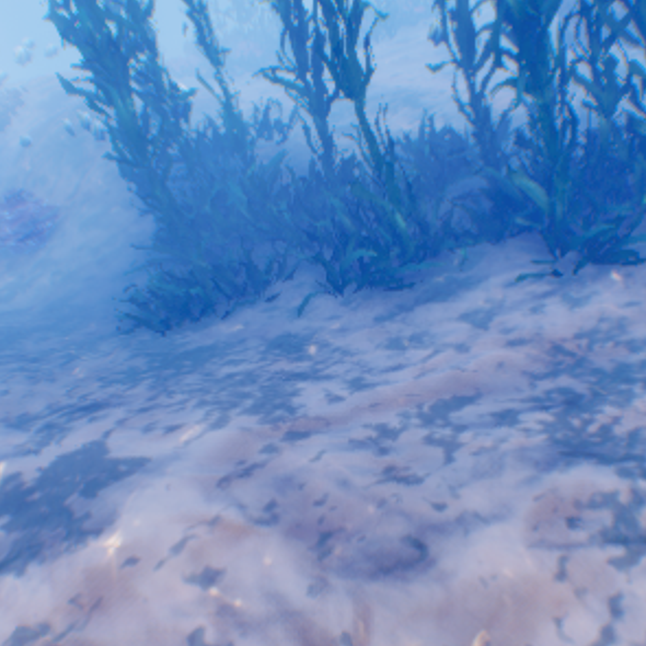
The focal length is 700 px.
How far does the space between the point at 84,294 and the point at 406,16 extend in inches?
828

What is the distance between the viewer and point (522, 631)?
12.6 ft

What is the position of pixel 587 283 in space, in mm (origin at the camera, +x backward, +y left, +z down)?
(-7729, -2932, -411)

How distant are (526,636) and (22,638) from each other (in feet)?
9.80

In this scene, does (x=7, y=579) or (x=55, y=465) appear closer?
(x=7, y=579)

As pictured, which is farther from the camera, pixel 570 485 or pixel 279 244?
pixel 279 244

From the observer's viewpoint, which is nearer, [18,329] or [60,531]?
[60,531]

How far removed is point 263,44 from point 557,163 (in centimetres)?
2663

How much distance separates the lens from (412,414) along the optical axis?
228 inches

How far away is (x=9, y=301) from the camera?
491 inches

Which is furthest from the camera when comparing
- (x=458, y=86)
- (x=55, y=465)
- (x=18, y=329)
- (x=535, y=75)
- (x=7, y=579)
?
(x=458, y=86)

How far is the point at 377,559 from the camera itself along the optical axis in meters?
4.20

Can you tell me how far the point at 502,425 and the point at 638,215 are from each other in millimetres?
3981

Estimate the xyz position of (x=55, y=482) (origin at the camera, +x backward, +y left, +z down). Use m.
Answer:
(-5.39, 2.06, 1.25)

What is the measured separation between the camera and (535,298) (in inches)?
305

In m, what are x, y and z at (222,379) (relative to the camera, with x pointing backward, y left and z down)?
(-7.29, 1.04, 0.62)

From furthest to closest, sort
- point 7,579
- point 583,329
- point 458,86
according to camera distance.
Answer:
point 458,86, point 583,329, point 7,579

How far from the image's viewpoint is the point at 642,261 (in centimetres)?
766

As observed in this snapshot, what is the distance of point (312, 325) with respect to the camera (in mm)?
8547

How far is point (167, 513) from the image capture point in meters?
4.65

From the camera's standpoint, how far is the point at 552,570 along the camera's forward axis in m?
4.11

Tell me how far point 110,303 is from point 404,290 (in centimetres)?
482

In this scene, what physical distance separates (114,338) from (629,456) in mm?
6723
